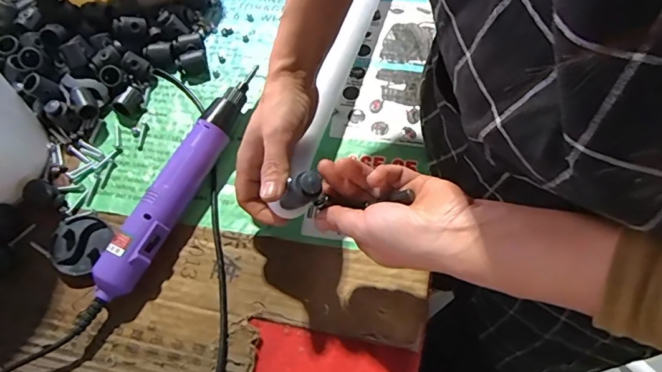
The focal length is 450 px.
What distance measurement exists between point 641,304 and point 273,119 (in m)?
0.260

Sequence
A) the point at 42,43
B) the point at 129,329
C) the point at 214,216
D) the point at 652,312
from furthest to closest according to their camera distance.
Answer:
1. the point at 42,43
2. the point at 214,216
3. the point at 129,329
4. the point at 652,312

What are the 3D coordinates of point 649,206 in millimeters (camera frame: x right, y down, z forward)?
(117, 7, 166)

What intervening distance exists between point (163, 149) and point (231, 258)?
0.151 meters

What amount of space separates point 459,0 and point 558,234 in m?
0.140

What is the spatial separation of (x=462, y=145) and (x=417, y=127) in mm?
155

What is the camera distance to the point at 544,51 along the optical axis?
0.582ft

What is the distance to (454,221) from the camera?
0.280 meters

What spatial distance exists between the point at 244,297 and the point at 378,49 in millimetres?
322

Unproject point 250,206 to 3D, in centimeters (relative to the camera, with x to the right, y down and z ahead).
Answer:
(-6.9, 1.8, 38.6)

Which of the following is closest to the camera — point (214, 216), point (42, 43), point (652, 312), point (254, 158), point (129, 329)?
point (652, 312)

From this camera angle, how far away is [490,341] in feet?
1.706

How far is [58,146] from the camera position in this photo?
492 mm

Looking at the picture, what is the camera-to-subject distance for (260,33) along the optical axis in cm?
55.5

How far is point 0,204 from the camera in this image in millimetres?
449

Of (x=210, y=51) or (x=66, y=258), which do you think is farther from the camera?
(x=210, y=51)

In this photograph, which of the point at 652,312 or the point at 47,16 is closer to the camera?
the point at 652,312

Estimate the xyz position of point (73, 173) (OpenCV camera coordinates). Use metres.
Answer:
(-0.274, -0.014, 0.483)

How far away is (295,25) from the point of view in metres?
0.356

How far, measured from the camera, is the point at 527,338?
1.468ft

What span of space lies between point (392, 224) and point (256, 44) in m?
0.347

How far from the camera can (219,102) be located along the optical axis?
473 mm
